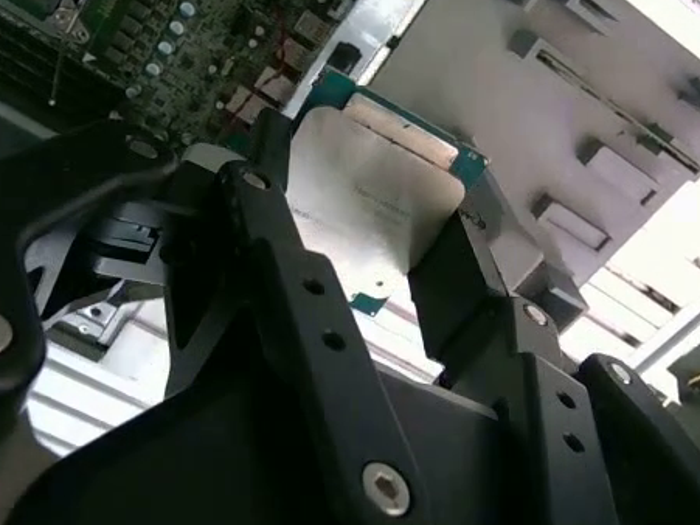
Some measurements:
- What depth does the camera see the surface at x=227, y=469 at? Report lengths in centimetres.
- 7 centimetres from the camera.
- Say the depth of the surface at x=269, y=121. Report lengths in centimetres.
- Roughly 14 centimetres from the viewpoint.
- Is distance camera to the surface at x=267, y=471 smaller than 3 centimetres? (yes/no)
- no
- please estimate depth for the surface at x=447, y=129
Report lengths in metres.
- It's 0.39 metres away.
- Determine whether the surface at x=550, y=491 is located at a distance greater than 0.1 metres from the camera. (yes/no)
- no
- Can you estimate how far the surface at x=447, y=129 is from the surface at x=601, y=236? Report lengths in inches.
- Around 5 inches, point to point.
